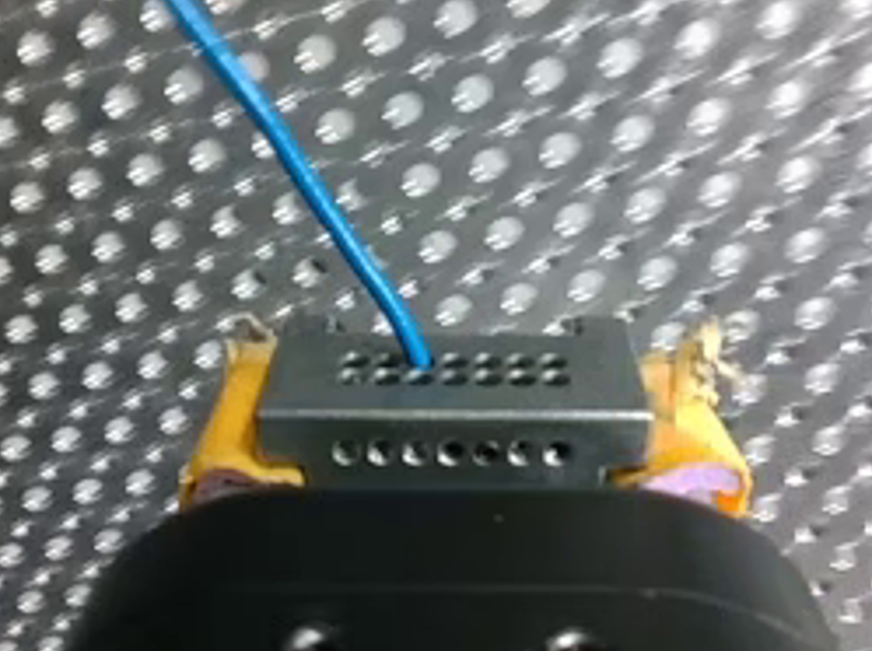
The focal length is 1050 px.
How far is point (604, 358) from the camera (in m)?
0.12
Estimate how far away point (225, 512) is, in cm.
8.8
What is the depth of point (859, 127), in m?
0.27
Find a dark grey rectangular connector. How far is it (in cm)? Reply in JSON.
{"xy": [527, 414], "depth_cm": 11.4}
